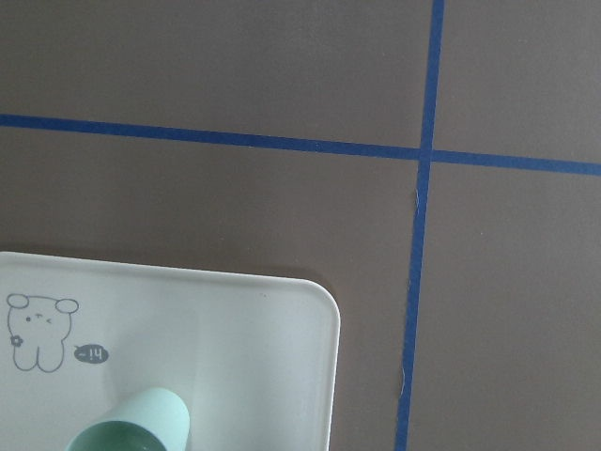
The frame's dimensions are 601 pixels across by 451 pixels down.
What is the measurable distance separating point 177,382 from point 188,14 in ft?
1.023

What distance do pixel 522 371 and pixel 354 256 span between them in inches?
6.92

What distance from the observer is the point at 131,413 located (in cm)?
30.2

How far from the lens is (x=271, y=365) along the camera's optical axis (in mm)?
367

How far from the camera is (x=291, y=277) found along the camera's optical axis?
0.369 m

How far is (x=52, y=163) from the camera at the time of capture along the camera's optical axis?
36.6 centimetres

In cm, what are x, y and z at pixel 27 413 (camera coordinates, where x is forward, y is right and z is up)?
(36.5, -23.1, -16.1)

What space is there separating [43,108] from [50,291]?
155mm

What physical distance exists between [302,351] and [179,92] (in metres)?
0.243

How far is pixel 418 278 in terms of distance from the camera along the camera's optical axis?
37.1 cm

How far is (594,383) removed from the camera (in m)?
0.373

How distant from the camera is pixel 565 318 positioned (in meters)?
0.372

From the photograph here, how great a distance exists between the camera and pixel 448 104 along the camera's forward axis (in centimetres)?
36.9

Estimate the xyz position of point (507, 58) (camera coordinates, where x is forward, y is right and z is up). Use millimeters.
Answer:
(369, 176, 141)

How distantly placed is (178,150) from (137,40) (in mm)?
99

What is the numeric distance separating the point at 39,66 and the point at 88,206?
125 millimetres

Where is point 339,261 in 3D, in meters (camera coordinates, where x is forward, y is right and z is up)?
(0.370, 0.033, -0.032)

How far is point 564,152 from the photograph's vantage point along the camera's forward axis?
0.371m
